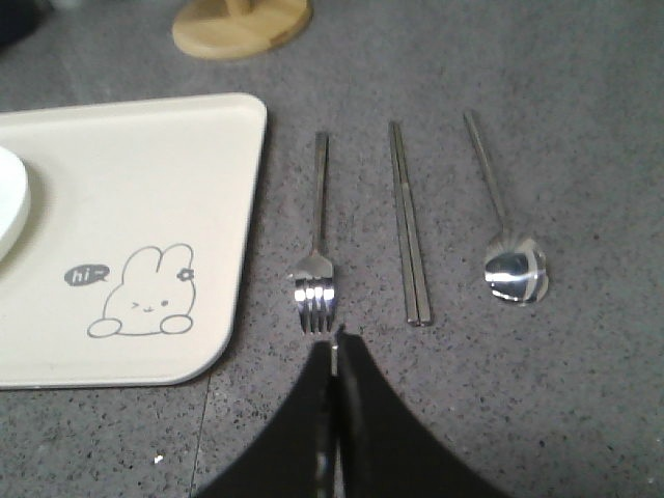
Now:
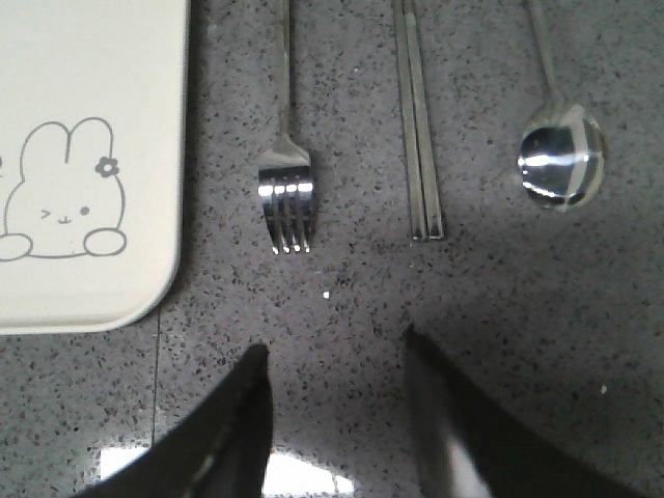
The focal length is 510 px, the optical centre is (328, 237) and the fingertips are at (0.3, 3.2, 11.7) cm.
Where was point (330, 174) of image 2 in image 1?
[347, 280]
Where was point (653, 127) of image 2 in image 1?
[582, 251]
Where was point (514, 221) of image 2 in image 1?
[484, 313]
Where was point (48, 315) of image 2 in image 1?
[125, 374]
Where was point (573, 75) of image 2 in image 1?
[521, 219]
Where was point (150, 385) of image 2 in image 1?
[196, 432]
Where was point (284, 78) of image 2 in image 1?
[317, 220]
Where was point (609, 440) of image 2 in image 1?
[573, 480]
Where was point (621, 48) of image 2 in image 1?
[555, 204]
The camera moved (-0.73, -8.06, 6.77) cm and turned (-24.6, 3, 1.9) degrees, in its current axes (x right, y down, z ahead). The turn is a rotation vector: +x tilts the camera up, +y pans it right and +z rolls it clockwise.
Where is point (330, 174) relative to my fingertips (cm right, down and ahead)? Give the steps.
Match in image 1: (347, 280)
Lens distortion: small
Corrected for the turn = (347, 280) rotated by (24.6, -3, -1.9) degrees = (318, 53)
Disparity in y = 53 - 174 = -121 px
Pixels from centre = 53 - 237 = -184 px
Depth = (focal length * move down - pixels from centre * move ahead) / disparity = (510 * (-8.06) - (-184) * 6.77) / (-121) = (-4110.6 - (-1245.68)) / (-121) = -2864.92 / (-121) = 23.7 cm
Right of the camera = (x - centre x) * depth / focal length = (330 - 328) * 23.7 / 510 = 0.1 cm
Down from the camera = (y - centre y) * depth / focal length = (174 - 237) * 23.7 / 510 = -2.9 cm
Offset = (right, down, depth) - fingertips = (0.1, -2.9, 23.7) - (0.3, 3.2, 11.7) = (-0.2, -6.1, 12.0) cm
Between the fingers? no
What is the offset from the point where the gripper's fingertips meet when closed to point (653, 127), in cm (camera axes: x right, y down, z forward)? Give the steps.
Match in image 1: (582, 251)
Lens distortion: small
Corrected for the turn = (582, 251) rotated by (24.6, -3, -1.9) degrees = (566, 14)
Disparity in y = 14 - 127 = -113 px
Pixels from centre = 14 - 237 = -223 px
Depth = (focal length * move down - pixels from centre * move ahead) / disparity = (510 * (-8.06) - (-223) * 6.77) / (-113) = (-4110.6 - (-1509.71)) / (-113) = -2600.89 / (-113) = 23.0 cm
Right of the camera ≈ 14.5 cm
Down from the camera ≈ -4.9 cm
Offset = (right, down, depth) - fingertips = (14.5, -4.9, 23.0) - (0.3, 3.2, 11.7) = (14.2, -8.1, 11.3) cm
Between the fingers? no
